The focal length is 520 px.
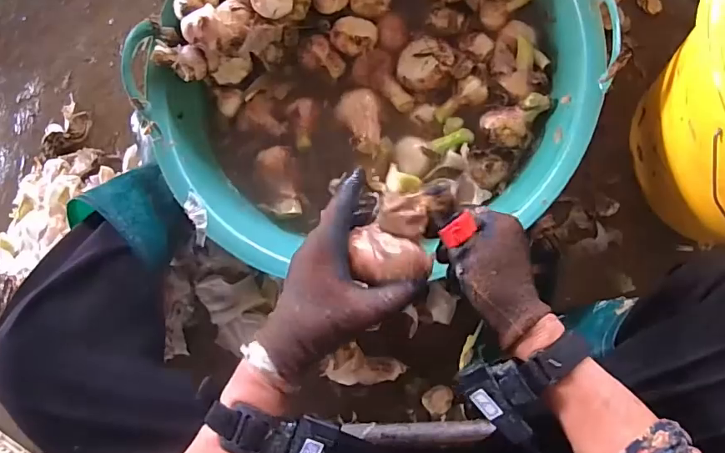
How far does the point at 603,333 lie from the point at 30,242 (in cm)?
78.1

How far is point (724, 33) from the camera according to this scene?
31.1 cm

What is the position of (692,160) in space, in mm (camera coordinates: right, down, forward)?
(331, -71, 441)

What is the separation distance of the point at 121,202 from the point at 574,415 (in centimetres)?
51.8

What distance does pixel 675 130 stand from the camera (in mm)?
460

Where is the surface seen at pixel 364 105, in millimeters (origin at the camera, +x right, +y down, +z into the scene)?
(1, -146, 613)

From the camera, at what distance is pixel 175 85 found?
2.031 feet

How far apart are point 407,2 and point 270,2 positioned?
7.12 inches

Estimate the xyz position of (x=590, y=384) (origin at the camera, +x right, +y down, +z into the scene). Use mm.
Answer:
(160, 111, 326)

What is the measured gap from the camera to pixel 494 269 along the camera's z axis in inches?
14.04

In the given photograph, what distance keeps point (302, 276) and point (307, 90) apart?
12.93 inches

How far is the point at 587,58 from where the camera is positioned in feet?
1.677

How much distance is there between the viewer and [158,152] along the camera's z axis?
1.941ft

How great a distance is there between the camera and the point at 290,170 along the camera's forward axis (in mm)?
631

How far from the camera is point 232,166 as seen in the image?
64.9 centimetres

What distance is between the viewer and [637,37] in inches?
25.60
